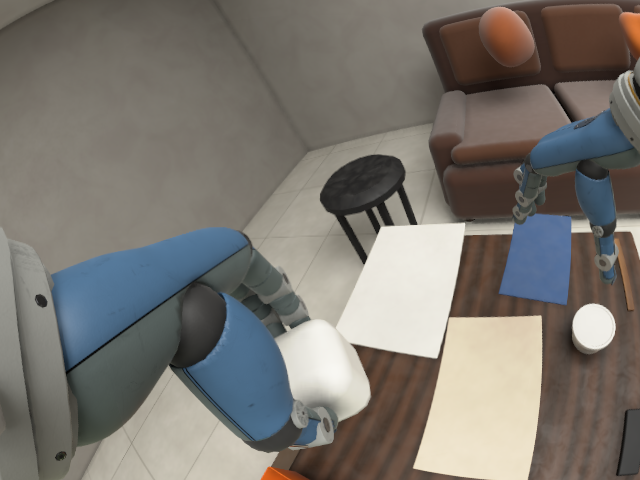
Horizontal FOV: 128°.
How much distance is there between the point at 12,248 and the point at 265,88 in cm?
312.4

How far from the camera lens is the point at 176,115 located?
1.959 meters

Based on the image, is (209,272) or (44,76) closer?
(209,272)

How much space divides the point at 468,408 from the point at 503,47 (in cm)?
134.4

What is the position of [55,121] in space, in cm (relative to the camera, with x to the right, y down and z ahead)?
(-175.5, -78.6, 120.9)

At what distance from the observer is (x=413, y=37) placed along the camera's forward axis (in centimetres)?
178.0

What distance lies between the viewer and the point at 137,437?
1.233m

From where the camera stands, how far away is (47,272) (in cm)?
6.1

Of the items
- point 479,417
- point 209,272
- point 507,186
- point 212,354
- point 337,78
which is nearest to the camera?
point 212,354

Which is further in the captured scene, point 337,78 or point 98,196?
point 337,78

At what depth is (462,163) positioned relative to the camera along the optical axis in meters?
1.127

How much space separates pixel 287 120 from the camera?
294.9 cm

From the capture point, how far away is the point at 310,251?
1.780 metres

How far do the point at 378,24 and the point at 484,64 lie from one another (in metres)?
1.004

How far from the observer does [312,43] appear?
7.109ft

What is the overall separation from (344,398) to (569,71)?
78.25 inches

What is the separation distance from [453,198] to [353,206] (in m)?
0.518

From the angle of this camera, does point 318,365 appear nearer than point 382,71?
Yes

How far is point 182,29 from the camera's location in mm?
1883

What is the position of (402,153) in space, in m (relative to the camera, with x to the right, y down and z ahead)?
(0.650, -0.681, 2.128)

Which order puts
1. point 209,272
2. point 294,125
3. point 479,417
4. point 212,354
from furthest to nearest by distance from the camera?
1. point 294,125
2. point 479,417
3. point 209,272
4. point 212,354

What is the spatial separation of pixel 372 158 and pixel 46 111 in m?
2.108

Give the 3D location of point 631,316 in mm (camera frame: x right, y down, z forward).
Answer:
(684, 168, 344)
